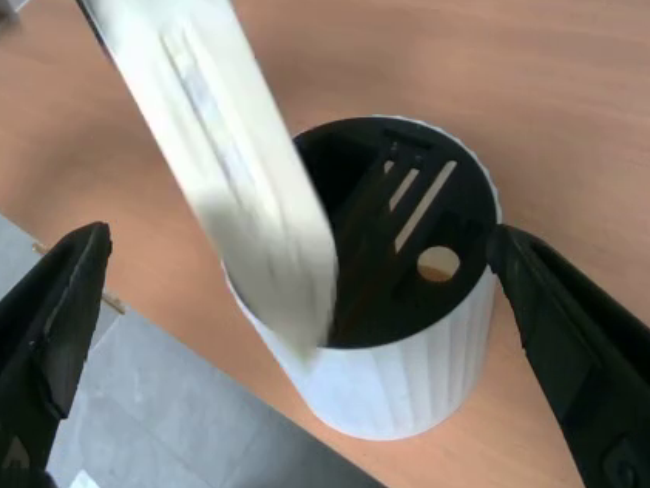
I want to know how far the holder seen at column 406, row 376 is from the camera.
Roughly 299 mm from the viewpoint.

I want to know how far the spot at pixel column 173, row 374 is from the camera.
Roughly 1357 mm from the viewpoint.

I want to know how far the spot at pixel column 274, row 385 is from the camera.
Roughly 457 mm from the viewpoint.

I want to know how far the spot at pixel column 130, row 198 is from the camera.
Roughly 631 mm from the viewpoint.

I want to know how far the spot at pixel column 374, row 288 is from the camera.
Roughly 273 mm from the viewpoint.

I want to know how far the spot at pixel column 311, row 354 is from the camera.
Roughly 269 mm from the viewpoint.

